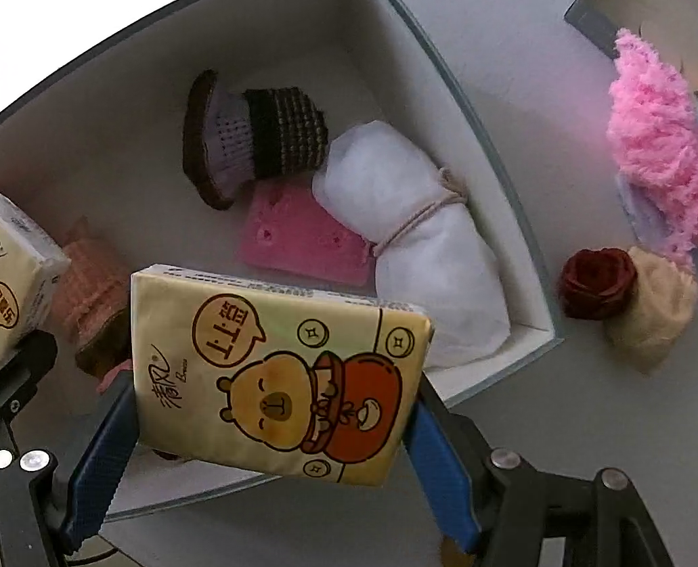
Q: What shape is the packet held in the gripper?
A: It is a rectangular block with flat sides.
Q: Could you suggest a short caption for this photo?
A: Gripper holding a cartoon bear packet
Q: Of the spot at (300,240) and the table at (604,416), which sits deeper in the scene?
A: the table
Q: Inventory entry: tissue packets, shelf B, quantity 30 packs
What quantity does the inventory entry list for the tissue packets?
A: 30 packs
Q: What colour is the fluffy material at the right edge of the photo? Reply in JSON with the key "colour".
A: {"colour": "pink"}
